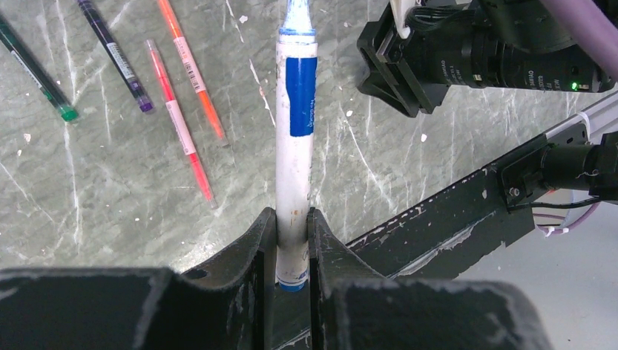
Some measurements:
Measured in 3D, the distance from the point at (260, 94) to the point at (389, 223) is 20.9 centimeters.
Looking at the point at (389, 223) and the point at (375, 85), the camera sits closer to the point at (375, 85).
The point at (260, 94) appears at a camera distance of 31.4 centimeters.
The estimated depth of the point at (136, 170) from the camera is 27.7 centimeters.
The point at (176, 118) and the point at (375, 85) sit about 18.9 centimeters from each other.
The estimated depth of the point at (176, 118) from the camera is 27.8 centimeters.
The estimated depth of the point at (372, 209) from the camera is 37.0 centimeters.
